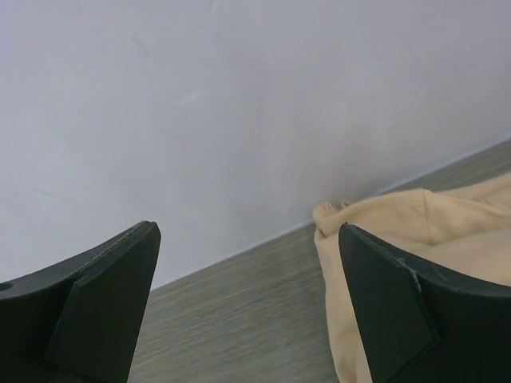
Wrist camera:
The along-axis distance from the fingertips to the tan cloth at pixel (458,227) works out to 0.060 meters.
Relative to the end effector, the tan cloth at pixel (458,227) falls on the right.
